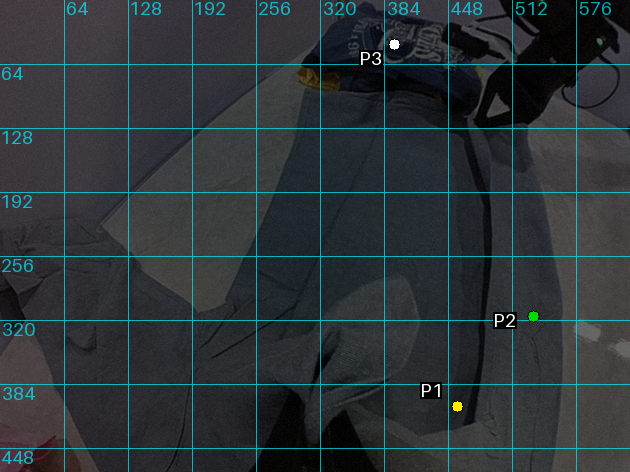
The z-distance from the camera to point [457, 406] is 230 millimeters.
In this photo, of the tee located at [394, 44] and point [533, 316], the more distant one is the tee located at [394, 44].
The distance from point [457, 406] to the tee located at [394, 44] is 444 millimeters.
